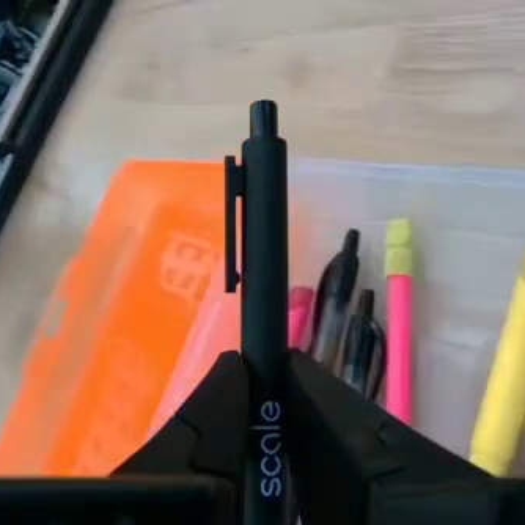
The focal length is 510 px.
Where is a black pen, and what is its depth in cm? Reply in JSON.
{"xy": [362, 371], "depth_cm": 18.0}
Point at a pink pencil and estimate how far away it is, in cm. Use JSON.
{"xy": [396, 233], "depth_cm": 19.2}
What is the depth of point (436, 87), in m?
0.214
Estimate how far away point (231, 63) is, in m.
0.326
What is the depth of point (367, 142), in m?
0.229
